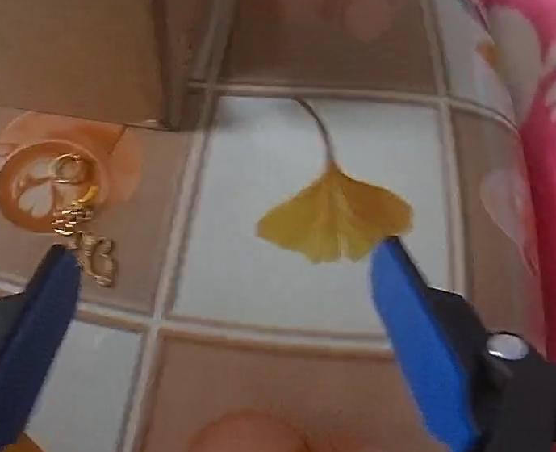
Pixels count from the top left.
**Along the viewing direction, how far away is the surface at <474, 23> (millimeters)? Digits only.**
225

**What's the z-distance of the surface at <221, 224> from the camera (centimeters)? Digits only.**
16.8

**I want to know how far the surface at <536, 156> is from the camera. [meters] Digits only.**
0.220

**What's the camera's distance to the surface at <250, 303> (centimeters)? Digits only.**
15.6

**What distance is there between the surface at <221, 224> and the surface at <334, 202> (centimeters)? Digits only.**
4.0

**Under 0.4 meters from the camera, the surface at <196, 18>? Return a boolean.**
true

